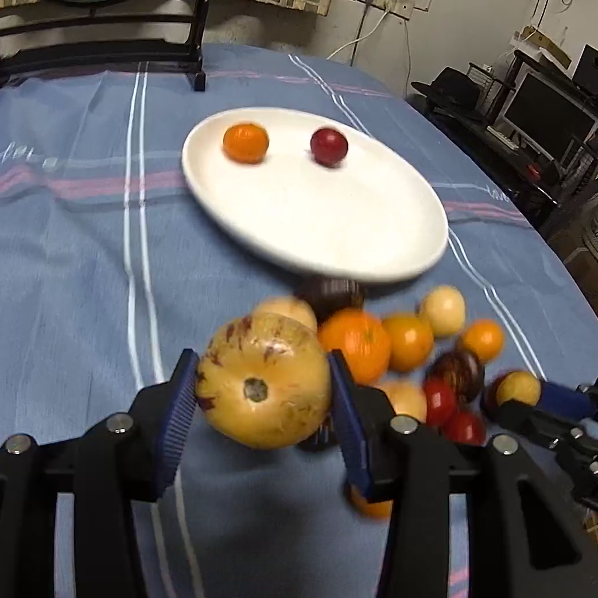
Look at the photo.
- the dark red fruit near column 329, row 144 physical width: 40 mm.
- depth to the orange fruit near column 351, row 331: 189 mm.
